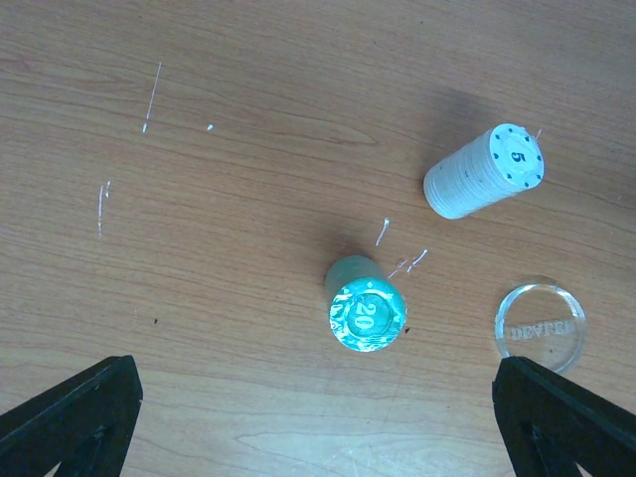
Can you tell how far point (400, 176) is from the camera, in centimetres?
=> Estimated at 25.6 centimetres.
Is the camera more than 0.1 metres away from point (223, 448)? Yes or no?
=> yes
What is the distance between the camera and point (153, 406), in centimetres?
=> Looks like 23.0 centimetres.
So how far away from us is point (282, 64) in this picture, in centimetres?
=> 25.1 centimetres from the camera.
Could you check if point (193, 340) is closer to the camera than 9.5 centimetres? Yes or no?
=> no
